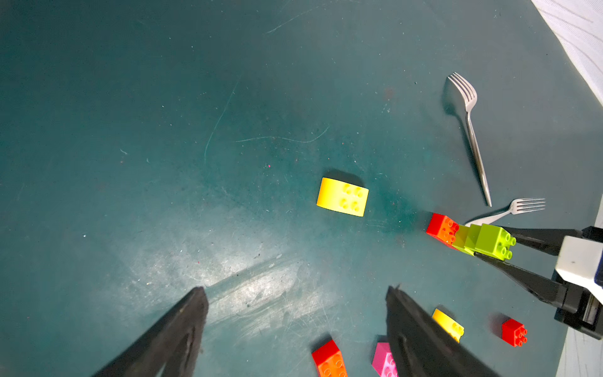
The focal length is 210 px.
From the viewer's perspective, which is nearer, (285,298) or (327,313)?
(285,298)

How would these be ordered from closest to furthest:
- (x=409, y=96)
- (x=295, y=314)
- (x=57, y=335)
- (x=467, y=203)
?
(x=57, y=335), (x=295, y=314), (x=409, y=96), (x=467, y=203)

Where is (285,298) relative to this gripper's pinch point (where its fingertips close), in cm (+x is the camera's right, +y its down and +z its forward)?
(-1.4, 7.5, 14.8)

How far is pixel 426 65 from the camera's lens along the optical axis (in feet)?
0.971

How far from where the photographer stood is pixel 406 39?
0.919 ft

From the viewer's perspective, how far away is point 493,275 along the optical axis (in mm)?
390

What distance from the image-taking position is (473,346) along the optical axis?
382mm

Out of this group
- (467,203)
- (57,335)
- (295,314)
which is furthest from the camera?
(467,203)

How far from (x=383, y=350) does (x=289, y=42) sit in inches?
14.96

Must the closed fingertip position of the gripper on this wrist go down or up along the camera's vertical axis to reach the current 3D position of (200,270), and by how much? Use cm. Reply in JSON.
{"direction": "down", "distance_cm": 3.0}

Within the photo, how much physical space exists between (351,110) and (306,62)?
0.241 ft

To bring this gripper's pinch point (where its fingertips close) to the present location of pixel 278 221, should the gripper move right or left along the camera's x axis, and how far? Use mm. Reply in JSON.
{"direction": "left", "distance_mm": 21}

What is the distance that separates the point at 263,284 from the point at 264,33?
246 millimetres

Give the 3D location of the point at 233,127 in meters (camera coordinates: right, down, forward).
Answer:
(-0.064, -0.051, 0.210)

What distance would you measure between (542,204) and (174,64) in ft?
2.222

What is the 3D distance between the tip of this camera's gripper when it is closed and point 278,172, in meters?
0.149

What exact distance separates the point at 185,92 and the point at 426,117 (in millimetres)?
308

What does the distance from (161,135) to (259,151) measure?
0.290 feet

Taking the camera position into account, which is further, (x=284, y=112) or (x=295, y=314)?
(x=295, y=314)

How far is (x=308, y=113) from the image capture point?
0.237m

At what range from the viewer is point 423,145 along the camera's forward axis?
30.4 cm

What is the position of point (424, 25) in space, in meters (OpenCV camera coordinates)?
(0.173, -0.201, 0.289)

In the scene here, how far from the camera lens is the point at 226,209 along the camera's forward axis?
0.212 meters

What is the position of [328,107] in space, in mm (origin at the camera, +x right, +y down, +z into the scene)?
(35, -81, 245)

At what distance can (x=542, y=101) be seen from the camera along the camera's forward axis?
0.411 metres

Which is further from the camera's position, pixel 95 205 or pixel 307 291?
pixel 307 291

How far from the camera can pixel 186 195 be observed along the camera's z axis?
0.652 feet
